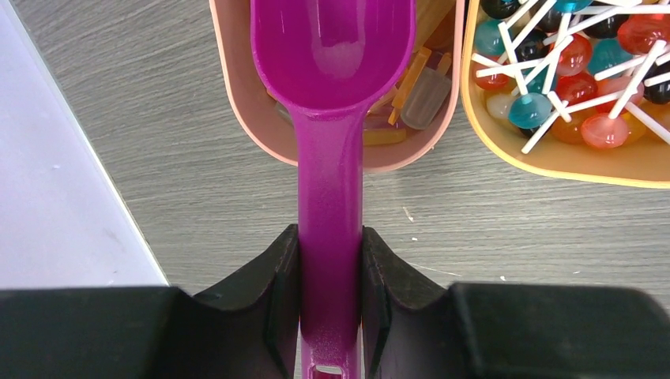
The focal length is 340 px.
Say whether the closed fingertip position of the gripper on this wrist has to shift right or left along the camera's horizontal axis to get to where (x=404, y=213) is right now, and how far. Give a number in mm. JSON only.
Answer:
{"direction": "right", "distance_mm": 44}

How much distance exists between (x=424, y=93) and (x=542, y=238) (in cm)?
10.3

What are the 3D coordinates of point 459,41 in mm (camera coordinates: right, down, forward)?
(42, -51, 115)

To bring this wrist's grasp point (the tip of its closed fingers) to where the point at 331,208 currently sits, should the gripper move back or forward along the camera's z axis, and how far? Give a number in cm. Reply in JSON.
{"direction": "back", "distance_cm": 3.3}

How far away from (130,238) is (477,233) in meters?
0.369

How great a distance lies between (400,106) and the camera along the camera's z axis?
0.515ft

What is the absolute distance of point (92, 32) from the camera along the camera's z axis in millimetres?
224

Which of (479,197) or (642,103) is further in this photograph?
(479,197)

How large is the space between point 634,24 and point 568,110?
3.3 centimetres

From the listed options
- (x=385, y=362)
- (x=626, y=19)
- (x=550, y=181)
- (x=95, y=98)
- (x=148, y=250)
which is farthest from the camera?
(x=148, y=250)

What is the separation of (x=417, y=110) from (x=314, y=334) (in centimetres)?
10.5

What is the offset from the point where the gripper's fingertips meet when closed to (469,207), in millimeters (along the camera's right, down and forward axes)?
(77, -9, 39)

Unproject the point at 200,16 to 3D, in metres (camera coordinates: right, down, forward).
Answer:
(-0.076, -0.100, 0.193)

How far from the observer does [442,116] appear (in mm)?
138

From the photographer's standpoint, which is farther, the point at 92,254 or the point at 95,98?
the point at 92,254

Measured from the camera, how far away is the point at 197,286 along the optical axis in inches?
12.41

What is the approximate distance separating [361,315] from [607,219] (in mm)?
137

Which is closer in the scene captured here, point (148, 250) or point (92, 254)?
point (148, 250)

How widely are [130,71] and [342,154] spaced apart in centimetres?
19.3

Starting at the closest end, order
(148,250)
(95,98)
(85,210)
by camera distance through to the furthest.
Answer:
1. (95,98)
2. (148,250)
3. (85,210)

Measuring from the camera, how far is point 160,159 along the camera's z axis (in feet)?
0.841

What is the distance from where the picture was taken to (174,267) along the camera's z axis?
0.314 metres

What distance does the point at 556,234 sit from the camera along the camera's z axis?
0.178 meters

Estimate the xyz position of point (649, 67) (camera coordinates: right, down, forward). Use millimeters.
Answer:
(101, -40, 108)

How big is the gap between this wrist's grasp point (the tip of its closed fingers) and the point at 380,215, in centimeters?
6.9

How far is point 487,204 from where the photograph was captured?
0.184 meters

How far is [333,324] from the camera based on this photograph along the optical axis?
4.70 inches
